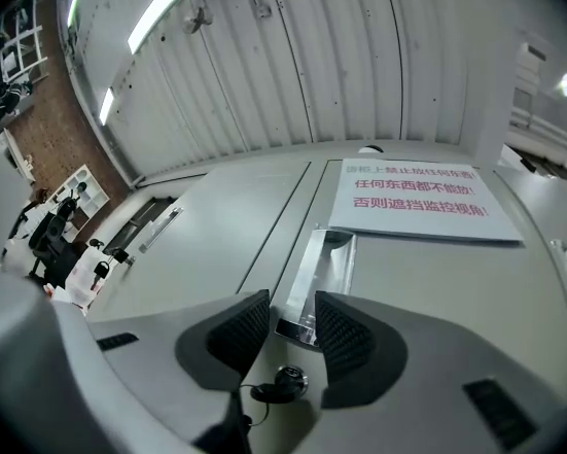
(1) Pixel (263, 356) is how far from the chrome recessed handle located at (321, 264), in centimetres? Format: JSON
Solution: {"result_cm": 8.2}
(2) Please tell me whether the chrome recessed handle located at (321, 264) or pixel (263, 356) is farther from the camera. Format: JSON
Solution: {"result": "chrome recessed handle located at (321, 264)"}
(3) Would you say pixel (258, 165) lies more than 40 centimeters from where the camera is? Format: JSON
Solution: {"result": false}
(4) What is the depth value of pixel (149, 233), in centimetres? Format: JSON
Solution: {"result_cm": 25.4}
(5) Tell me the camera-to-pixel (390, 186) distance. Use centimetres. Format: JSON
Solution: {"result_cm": 16.0}
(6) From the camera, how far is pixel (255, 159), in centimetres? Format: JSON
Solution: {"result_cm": 138.2}
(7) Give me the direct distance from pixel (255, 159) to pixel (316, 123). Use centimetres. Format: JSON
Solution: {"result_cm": 63.8}
